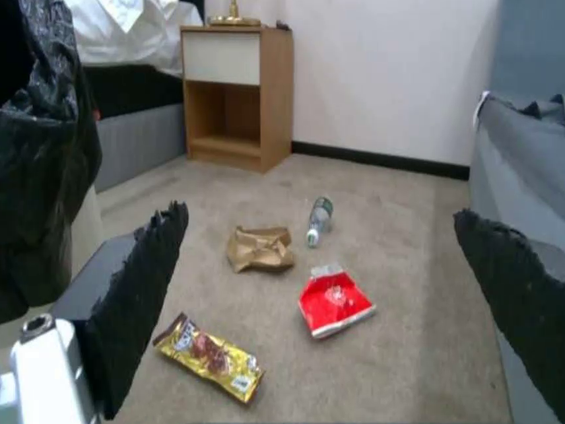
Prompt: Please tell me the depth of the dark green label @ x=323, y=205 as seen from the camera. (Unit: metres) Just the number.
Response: 0.949

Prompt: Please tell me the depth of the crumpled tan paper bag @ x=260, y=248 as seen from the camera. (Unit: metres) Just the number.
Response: 0.788

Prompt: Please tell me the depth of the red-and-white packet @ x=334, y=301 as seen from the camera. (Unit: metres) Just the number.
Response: 0.638

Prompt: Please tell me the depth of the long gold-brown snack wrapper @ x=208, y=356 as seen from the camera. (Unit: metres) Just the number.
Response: 0.555

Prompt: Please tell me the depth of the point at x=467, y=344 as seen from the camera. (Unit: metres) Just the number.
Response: 0.599

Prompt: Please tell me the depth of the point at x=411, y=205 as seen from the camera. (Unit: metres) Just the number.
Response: 1.133

